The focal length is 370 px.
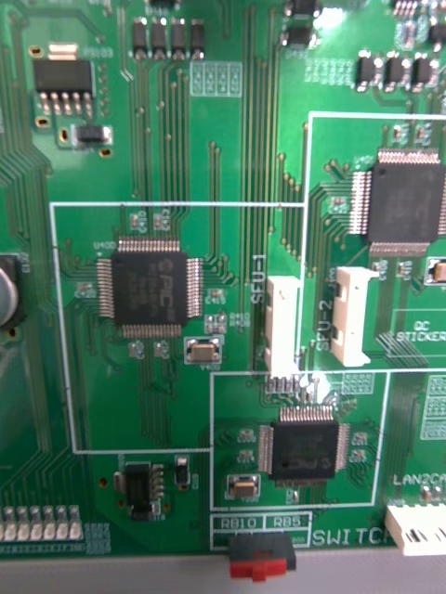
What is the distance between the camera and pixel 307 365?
0.053 metres

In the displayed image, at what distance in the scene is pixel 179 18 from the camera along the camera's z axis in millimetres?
43

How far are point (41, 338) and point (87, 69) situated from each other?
0.035 meters

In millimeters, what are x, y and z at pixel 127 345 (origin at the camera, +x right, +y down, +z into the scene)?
(-13, 7, 52)

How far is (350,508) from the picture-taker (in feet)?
0.195

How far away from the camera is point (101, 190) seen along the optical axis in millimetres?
47

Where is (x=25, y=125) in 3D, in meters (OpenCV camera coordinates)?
(-0.024, -0.022, 0.045)

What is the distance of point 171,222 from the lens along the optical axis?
48mm

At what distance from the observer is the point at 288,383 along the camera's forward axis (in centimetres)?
5.4

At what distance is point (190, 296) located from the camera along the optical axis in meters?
0.050

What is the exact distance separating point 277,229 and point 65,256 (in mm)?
29

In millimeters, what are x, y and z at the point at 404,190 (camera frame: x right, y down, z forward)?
(25, -14, 48)

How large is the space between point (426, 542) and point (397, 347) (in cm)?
3.1

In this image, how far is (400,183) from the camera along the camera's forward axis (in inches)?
1.87

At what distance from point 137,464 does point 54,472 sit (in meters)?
0.013

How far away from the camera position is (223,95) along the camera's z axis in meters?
0.045

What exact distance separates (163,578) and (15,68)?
0.079 metres
